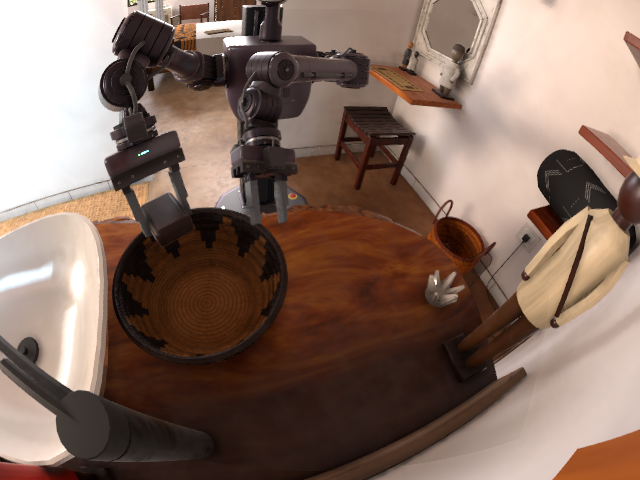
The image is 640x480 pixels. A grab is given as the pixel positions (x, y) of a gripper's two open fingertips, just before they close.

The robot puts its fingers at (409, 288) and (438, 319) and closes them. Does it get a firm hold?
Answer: No

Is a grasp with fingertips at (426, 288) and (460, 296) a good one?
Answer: No

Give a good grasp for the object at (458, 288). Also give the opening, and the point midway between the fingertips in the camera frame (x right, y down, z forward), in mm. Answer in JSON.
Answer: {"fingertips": [[426, 277], [452, 307]], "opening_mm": 90, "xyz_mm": [260, 114, 596]}

